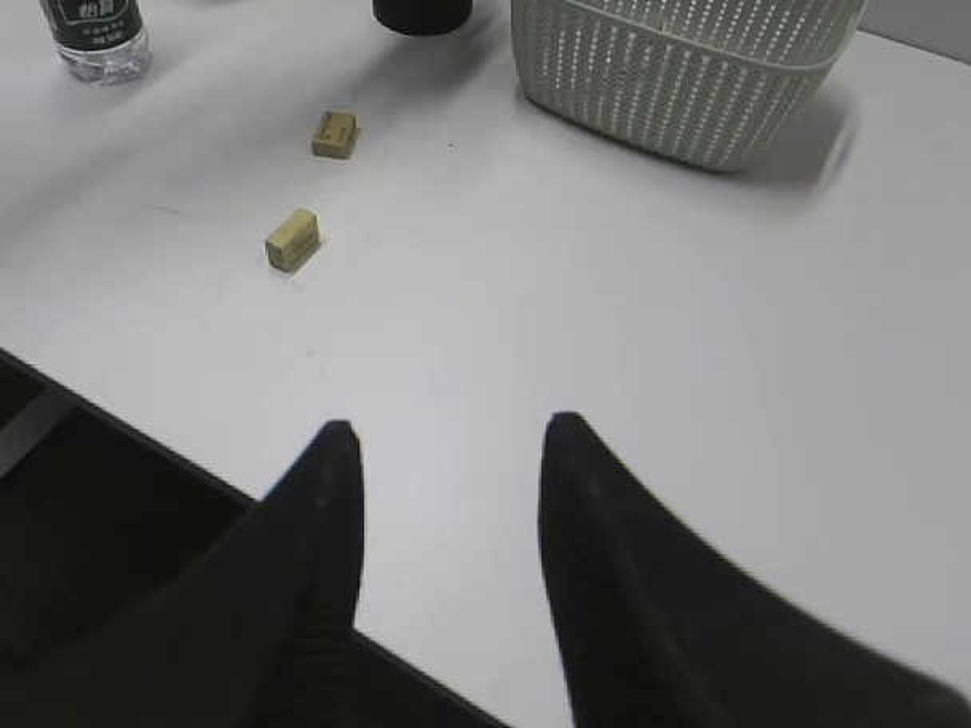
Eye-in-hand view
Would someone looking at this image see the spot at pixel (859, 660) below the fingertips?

Yes.

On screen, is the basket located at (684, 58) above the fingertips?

Yes.

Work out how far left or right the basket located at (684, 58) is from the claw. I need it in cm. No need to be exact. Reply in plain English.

The off-center distance of the basket located at (684, 58) from the gripper centerline is 14 cm to the right.

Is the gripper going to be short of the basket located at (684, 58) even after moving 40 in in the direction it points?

No.

